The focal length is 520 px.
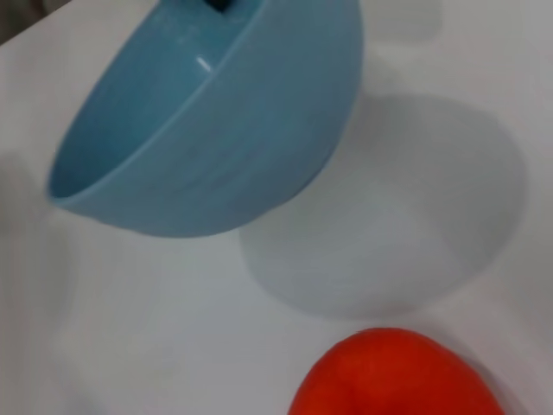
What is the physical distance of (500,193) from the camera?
0.845ft

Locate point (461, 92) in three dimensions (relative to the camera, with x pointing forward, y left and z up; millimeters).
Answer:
(302, -103, 67)

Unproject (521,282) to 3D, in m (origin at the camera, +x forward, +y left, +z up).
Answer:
(0.230, -0.104, -0.032)

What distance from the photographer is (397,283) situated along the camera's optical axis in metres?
0.25

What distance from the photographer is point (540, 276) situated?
0.751 feet

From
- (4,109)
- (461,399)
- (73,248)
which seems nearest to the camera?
(461,399)

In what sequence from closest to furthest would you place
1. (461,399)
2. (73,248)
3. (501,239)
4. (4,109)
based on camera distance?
(461,399), (501,239), (73,248), (4,109)

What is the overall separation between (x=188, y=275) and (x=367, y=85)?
16.2 cm

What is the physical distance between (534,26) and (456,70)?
51 mm

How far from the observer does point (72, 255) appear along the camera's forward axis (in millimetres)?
345

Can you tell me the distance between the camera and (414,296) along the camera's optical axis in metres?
0.24

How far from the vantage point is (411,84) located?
0.32m

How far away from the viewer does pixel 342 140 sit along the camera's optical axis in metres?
0.31

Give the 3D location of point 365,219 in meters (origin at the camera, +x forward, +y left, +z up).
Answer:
(0.277, -0.044, -0.006)

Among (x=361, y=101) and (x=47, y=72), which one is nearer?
(x=361, y=101)

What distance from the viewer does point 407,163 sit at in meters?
0.29

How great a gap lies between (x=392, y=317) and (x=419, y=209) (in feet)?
0.20

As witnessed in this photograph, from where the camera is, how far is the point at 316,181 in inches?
11.93

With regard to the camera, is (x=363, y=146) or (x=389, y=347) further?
(x=363, y=146)

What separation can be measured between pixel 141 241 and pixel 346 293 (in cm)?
14.1

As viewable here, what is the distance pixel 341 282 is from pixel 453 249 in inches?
2.19

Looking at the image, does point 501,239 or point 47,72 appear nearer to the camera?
point 501,239

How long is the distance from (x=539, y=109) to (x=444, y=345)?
13.8 centimetres
